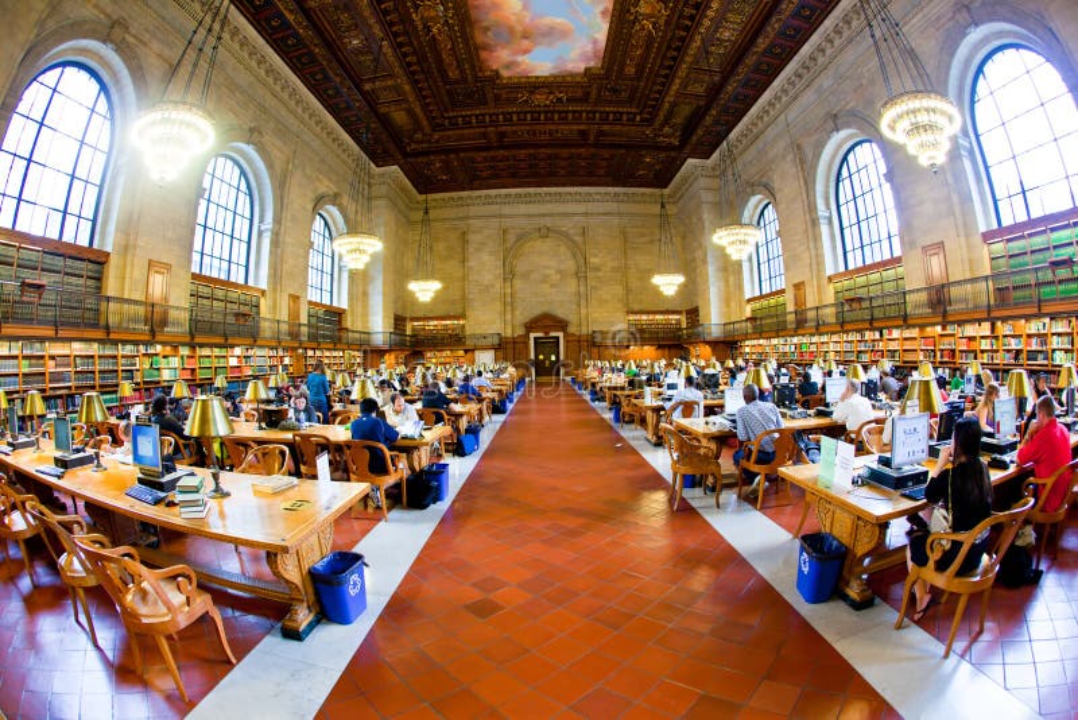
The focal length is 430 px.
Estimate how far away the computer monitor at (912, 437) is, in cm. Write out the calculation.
Endpoints: (909, 415), (909, 466)
True size ≈ 34.1 cm
Apparent size = 466 - 415 = 51 px
Depth = focal length * true size / apparent size = 430 * 34.1 / 51 = 287.5 cm
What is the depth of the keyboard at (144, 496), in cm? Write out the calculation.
Endpoints: (127, 489), (165, 501)
True size ≈ 25.4 cm
Apparent size = sqrt((165 - 127)^2 + (501 - 489)^2) = 40 px
Depth = focal length * true size / apparent size = 430 * 25.4 / 40 = 273.1 cm
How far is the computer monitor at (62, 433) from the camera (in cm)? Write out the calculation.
Endpoints: (62, 417), (62, 452)
True size ≈ 30.6 cm
Apparent size = 452 - 417 = 35 px
Depth = focal length * true size / apparent size = 430 * 30.6 / 35 = 375.9 cm
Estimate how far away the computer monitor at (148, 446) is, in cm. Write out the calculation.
Endpoints: (145, 423), (147, 476)
True size ≈ 35.2 cm
Apparent size = sqrt((147 - 145)^2 + (476 - 423)^2) = 53 px
Depth = focal length * true size / apparent size = 430 * 35.2 / 53 = 285.6 cm
